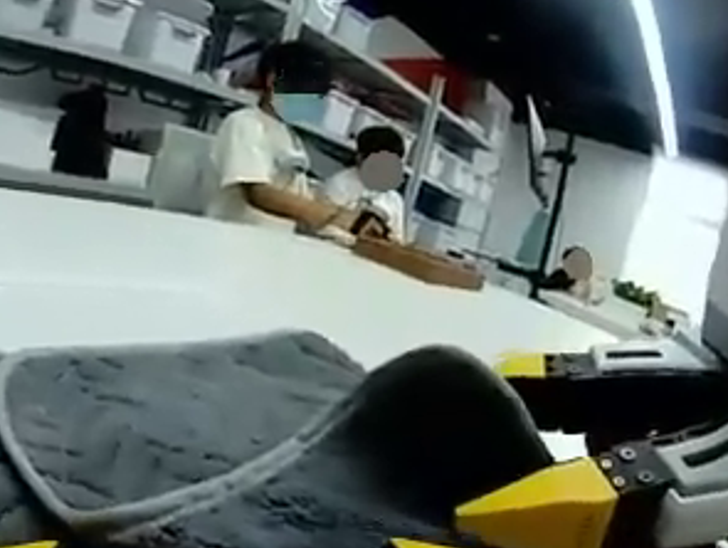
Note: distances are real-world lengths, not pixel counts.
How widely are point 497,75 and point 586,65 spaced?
1064mm

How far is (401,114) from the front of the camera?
13.802ft

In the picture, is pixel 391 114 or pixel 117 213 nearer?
pixel 117 213

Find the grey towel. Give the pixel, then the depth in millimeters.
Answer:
[280, 541], 127 millimeters

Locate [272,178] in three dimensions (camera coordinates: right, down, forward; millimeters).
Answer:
(-282, -304, 1633)

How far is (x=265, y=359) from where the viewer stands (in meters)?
0.294

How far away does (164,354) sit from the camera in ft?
0.817

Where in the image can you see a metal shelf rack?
(134, 72)

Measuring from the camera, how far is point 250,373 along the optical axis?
0.886ft

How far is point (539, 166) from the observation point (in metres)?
2.037

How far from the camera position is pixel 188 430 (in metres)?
0.188

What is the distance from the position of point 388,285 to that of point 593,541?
85.7 centimetres

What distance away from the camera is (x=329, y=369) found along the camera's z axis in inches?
12.24

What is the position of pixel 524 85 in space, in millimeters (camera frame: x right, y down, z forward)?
(1765, -1929, 5048)

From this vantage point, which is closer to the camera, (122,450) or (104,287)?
(122,450)

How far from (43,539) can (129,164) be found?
253.4 centimetres

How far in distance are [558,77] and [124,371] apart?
5.224 metres

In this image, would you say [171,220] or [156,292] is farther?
[171,220]

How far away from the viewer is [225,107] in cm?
280.2
